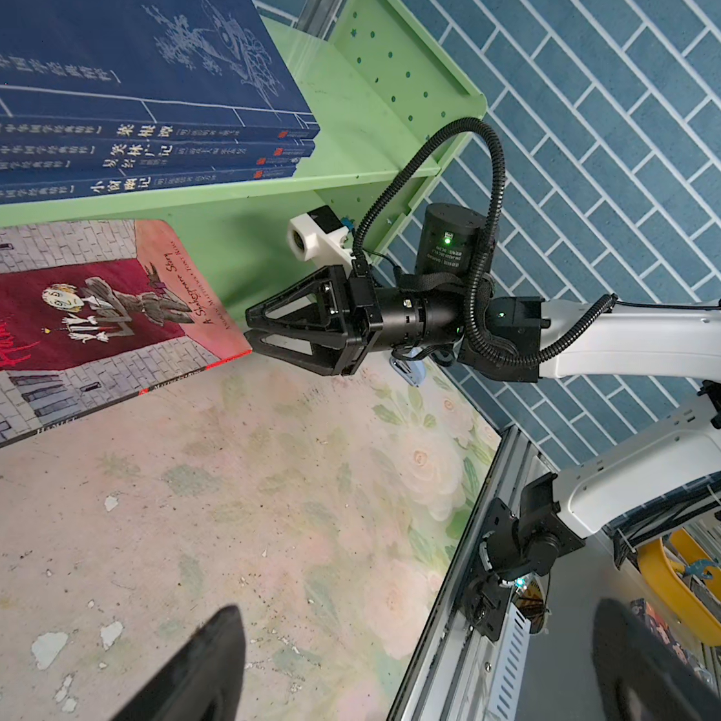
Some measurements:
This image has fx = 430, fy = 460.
Lateral shift needed to align the end effector with the red-and-grey book seen at (61, 329)?
a) 231 millimeters right
b) 231 millimeters left

b) 231 millimeters left

What forward advance puts the fingertips level with the red-and-grey book seen at (61, 329)?
a) 349 millimeters
b) 581 millimeters
c) 209 millimeters
d) 969 millimeters

c) 209 millimeters

